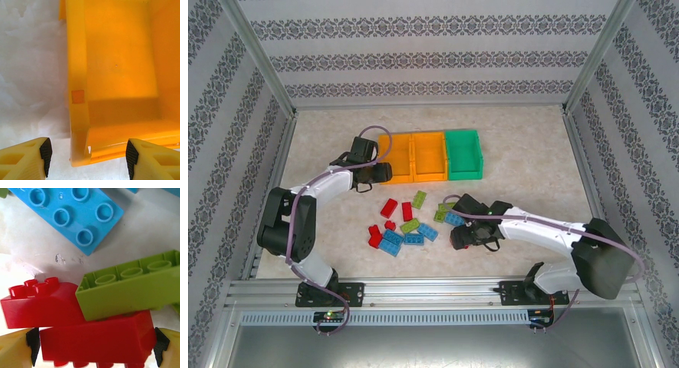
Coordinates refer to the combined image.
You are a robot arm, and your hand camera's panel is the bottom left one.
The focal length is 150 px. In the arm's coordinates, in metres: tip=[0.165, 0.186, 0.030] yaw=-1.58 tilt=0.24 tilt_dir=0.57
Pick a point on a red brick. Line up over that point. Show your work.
Red brick: at (98, 336)
Going straight down, the gripper lands at: (96, 335)
Gap right in the picture ≈ 0.003 m
Gap up in the picture ≈ 0.008 m
Picture right, in the arm's axes = (cos(yaw), sin(yaw)) = (cos(-1.58), sin(-1.58)) = (-0.009, -1.000)
Picture up, in the arm's axes = (-sin(yaw), cos(yaw)) = (1.000, -0.009)
Move = gap right × picture right + gap up × picture up = 0.003 × (-0.009, -1.000) + 0.008 × (1.000, -0.009) = (0.008, -0.003) m
Target = tip + move = (0.165, 0.186) + (0.008, -0.003) = (0.173, 0.183) m
Distance to move = √(0.008² + (-0.003)²) = 0.009 m
Already lined up (within 0.02 m)? 0.009 < 0.02, so yes
